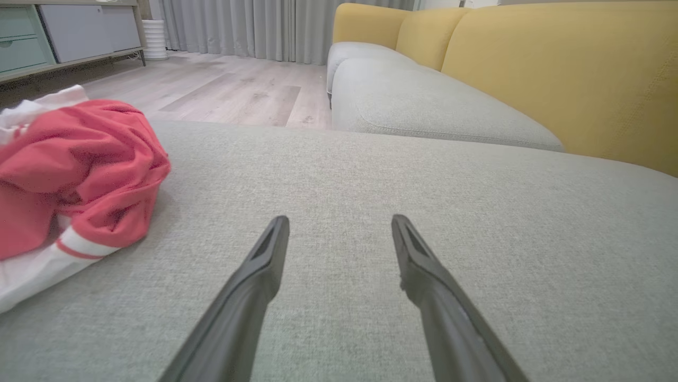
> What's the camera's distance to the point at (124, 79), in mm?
1853 millimetres
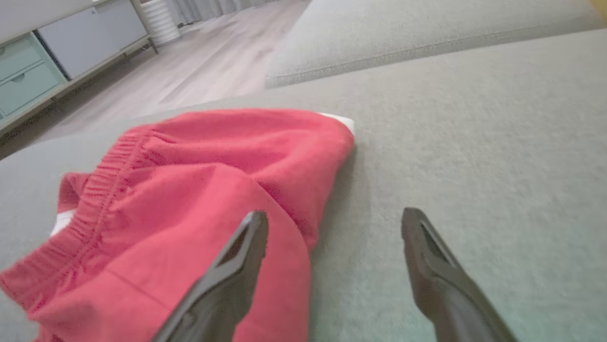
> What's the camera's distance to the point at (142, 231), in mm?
161 millimetres
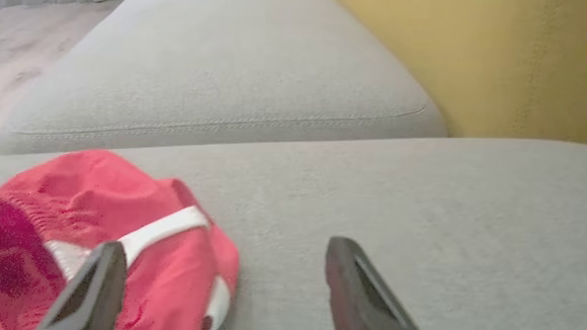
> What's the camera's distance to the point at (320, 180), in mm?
354 millimetres
